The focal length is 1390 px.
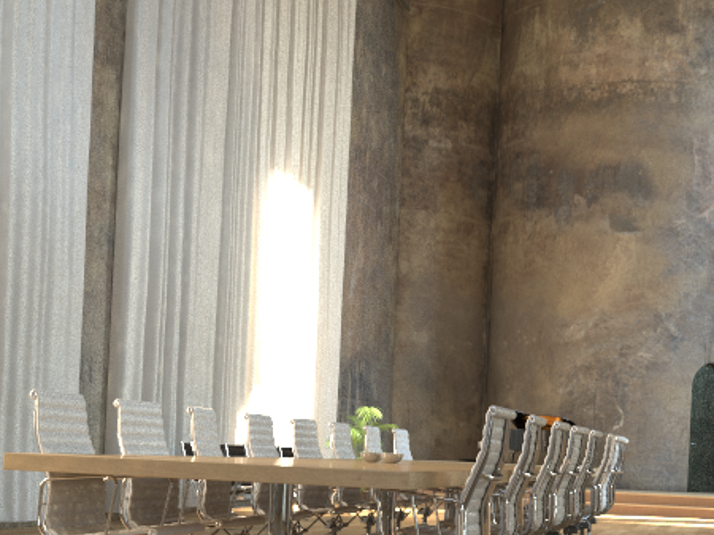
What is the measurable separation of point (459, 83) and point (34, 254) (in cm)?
1524

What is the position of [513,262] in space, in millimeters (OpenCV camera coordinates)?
(2854, -74, 25670)

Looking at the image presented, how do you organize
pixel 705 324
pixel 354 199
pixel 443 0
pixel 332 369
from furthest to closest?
pixel 443 0, pixel 705 324, pixel 354 199, pixel 332 369

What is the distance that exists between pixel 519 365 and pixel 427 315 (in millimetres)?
1950

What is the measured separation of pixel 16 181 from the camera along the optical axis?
1216 cm

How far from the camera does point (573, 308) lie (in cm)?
2453

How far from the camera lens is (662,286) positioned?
24209mm

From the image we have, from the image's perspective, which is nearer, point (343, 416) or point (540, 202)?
point (343, 416)

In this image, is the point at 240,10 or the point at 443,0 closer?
the point at 240,10

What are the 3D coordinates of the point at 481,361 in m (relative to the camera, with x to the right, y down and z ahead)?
(2.37, 1.77, 26.46)

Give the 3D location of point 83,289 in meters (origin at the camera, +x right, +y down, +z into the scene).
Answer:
(-2.59, 0.22, 13.35)

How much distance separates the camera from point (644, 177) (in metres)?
24.5

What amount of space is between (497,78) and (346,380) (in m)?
7.71

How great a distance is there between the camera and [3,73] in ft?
39.3

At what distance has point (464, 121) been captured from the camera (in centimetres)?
2646

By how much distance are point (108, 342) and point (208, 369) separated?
2.32m

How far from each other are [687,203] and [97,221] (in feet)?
43.9

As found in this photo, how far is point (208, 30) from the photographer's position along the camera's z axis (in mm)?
16378

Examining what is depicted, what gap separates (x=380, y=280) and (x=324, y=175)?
4.16 meters

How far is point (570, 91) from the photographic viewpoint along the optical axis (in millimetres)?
25163

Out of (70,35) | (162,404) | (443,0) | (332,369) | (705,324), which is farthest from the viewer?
(443,0)

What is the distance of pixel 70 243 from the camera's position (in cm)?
1306

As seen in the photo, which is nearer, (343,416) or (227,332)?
(227,332)
